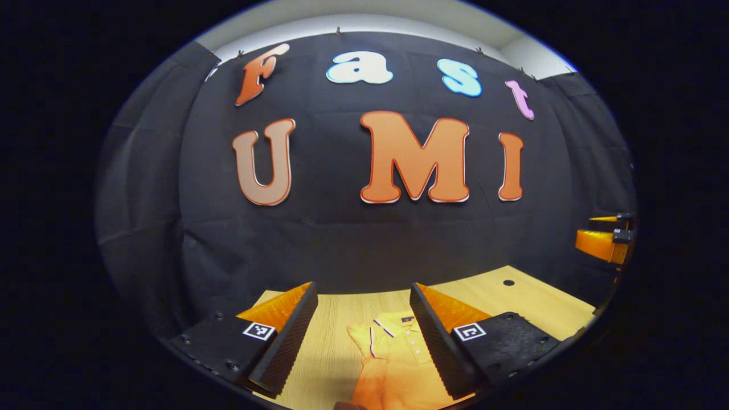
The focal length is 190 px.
The surface at <233, 318> further away than the surface at <276, 146>? Answer: no
For this image, determine the depth of the surface at <355, 148>. Give it in centimetres. Number only. Answer: 53.8
If I'm looking through this camera, how far away is the surface at <427, 297>? Give it in centimetres. Number only. Answer: 11.5
For this image, determine the depth of the surface at <249, 124>. Give it in centimetres. Number only. Answer: 49.6
How far are the surface at <355, 148> and the surface at <249, 124> from each other? Give it in centimetres. Number only. Answer: 41.3
delta depth the surface at <336, 295> vs the surface at <258, 145>? Give it in centimetres. Number only. Answer: 11.9
